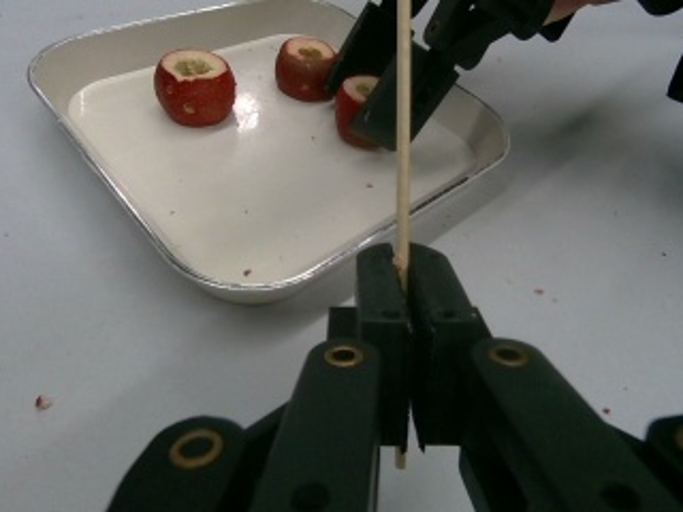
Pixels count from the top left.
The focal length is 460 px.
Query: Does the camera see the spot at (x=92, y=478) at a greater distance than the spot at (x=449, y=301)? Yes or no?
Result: yes
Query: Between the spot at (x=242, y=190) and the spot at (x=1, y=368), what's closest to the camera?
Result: spot at (x=1, y=368)
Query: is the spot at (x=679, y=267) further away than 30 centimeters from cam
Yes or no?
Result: no
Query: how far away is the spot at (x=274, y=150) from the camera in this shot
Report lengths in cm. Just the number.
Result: 18.7
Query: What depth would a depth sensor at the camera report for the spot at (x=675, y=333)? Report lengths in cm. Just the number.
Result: 16.0
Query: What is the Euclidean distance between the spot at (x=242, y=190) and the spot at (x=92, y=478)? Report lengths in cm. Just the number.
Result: 10.1
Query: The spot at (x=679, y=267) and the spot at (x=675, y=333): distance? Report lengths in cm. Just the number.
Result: 3.6
